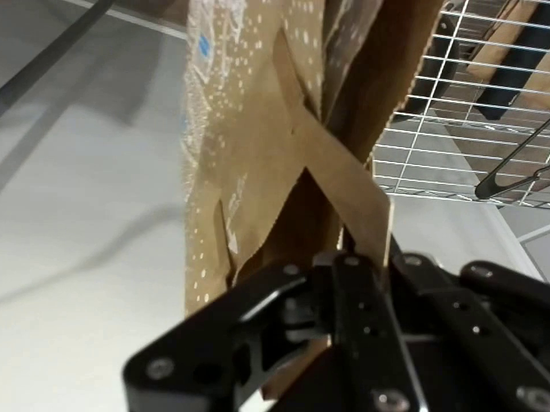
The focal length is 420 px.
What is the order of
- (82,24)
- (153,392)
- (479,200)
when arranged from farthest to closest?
(82,24) > (479,200) > (153,392)

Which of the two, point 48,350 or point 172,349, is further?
point 48,350

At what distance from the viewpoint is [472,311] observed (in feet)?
0.313

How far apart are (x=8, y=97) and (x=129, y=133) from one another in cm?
30.2

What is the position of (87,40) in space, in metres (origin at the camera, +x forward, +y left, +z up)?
(1.236, 0.542, 0.479)

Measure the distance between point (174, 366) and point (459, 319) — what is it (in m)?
0.063

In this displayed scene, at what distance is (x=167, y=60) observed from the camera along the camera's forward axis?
130.8 cm

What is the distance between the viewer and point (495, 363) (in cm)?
7.6

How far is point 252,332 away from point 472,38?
909mm

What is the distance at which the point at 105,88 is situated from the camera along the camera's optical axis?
1.070 m

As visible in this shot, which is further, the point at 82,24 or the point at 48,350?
the point at 82,24

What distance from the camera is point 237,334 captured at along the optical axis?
0.318 feet

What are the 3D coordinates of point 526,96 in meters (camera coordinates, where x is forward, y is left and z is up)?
(0.916, -0.559, 0.243)

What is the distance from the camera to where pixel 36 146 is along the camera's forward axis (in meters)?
0.828

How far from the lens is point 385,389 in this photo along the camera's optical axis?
7.1cm

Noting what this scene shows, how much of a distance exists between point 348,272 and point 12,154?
842 millimetres

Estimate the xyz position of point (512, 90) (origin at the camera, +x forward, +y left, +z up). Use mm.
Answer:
(876, -504, 247)

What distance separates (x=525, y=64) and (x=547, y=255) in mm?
1210

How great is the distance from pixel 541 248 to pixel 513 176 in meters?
1.339

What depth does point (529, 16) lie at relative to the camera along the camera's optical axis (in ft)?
2.676

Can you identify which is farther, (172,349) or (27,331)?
(27,331)

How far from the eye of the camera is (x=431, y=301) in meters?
0.105

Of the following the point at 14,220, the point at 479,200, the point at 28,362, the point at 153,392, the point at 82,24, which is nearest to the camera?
the point at 153,392
